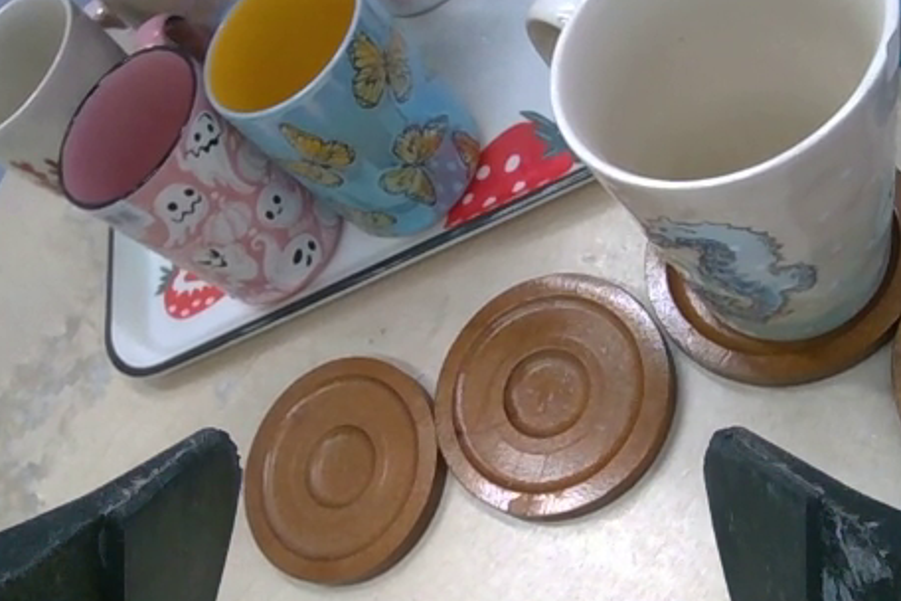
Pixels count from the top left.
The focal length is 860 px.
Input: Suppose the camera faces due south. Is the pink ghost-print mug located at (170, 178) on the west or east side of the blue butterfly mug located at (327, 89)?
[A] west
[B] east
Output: [B]
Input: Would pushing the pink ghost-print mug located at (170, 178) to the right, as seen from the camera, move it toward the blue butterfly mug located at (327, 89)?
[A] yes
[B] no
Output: [A]
